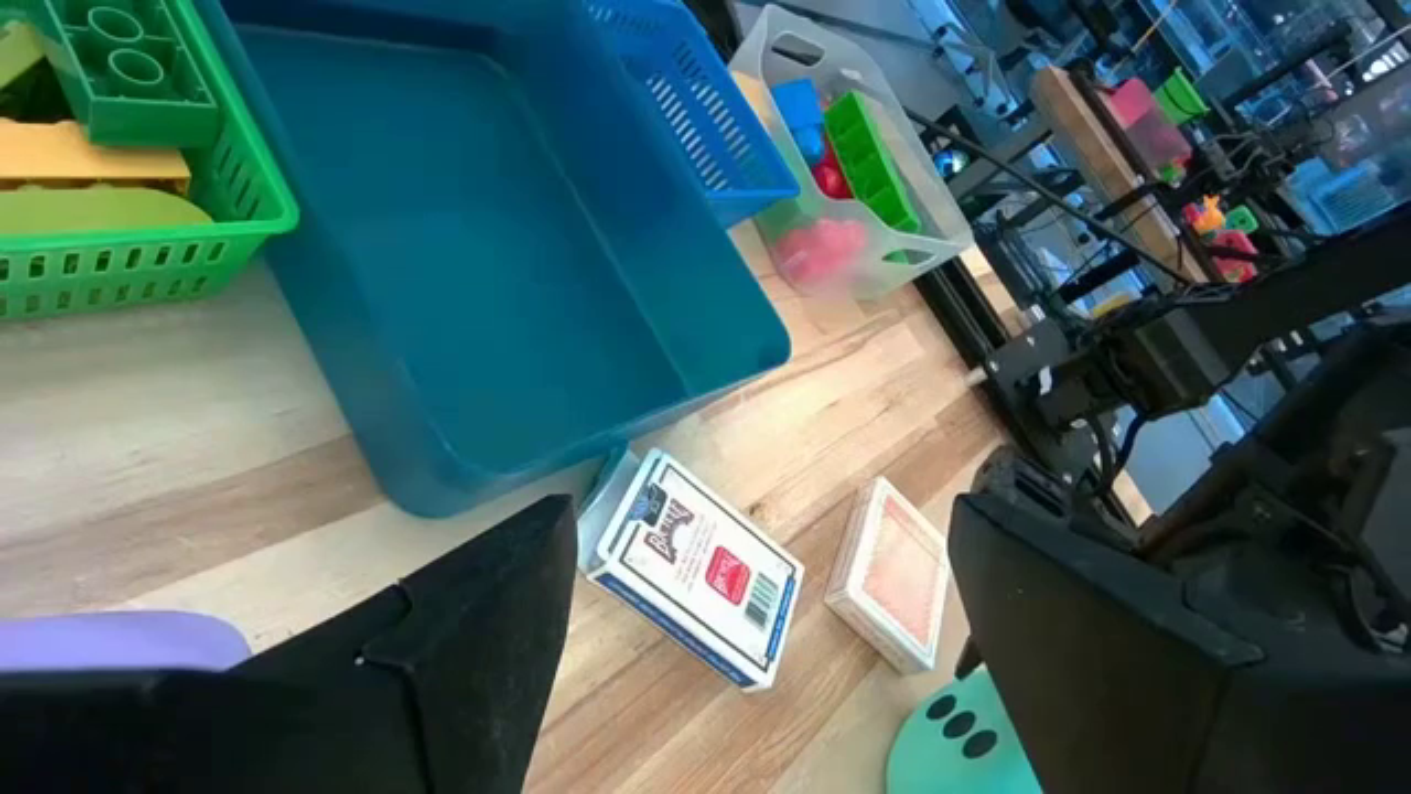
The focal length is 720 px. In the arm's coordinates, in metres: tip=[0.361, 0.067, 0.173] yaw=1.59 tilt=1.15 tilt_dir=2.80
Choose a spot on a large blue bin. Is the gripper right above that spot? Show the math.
Large blue bin: at (532, 305)
Where the gripper would land: (387, 749)
Gap right in the picture ≈ 0.011 m
Gap up in the picture ≈ 0.197 m
Picture right, in the arm's axes = (cos(yaw), sin(yaw)) = (cos(1.59), sin(1.59)) = (-0.019, 1.000)
Picture up, in the arm's axes = (-sin(yaw), cos(yaw)) = (-1.000, -0.019)
Move = gap right * picture right + gap up * picture up = 0.011 * (-0.019, 1.000) + 0.197 * (-1.000, -0.019) = (-0.197, 0.007) m
New position = tip + move = (0.361, 0.067) + (-0.197, 0.007) = (0.164, 0.074) m
Distance to move = sqrt((-0.197)^2 + 0.007^2) = 0.197 m
Lined up (within 0.02 m)? 0.197 >= 0.02, so no
